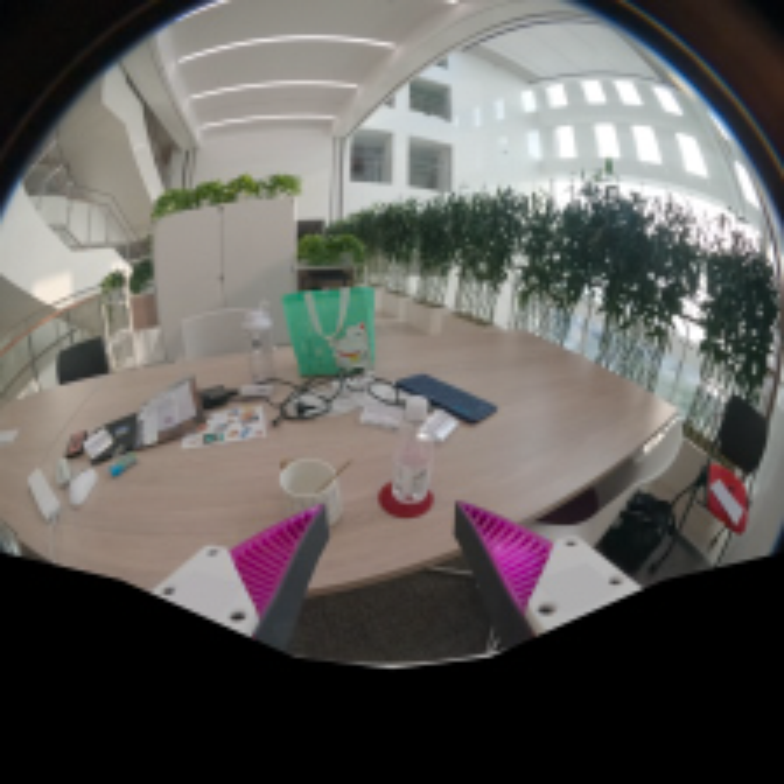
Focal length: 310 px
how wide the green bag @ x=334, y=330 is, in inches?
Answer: 9.4 inches
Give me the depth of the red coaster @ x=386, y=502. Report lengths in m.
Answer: 0.467 meters
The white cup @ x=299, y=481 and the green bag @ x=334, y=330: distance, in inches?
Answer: 20.5 inches
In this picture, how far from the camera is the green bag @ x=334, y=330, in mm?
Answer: 858 millimeters
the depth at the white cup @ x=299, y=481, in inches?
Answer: 17.3 inches
